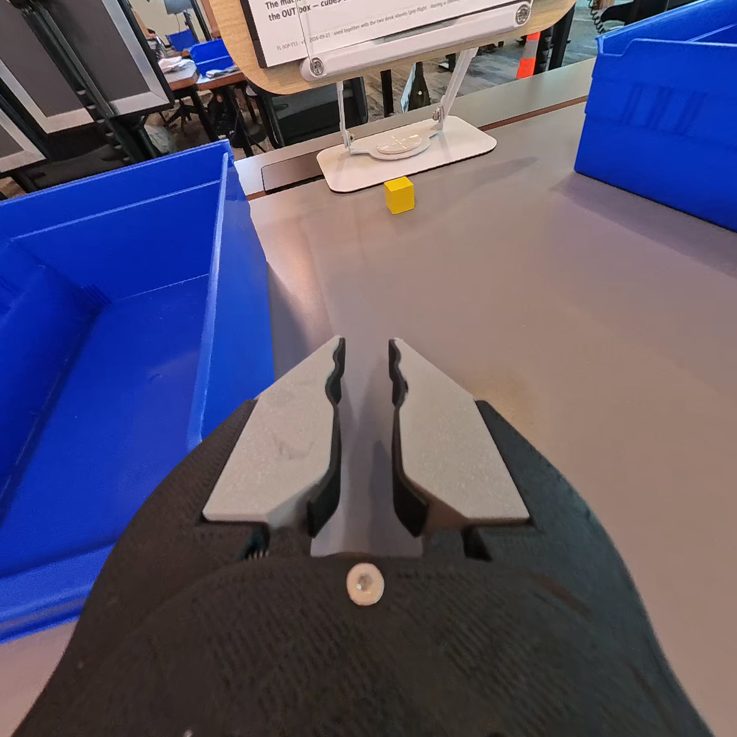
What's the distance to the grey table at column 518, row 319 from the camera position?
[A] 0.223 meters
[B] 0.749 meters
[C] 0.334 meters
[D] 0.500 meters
[A] 0.223 meters
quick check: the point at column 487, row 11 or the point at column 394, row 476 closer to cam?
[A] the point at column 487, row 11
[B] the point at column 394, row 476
[B] the point at column 394, row 476
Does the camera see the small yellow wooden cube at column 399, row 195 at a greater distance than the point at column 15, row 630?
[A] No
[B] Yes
[B] Yes
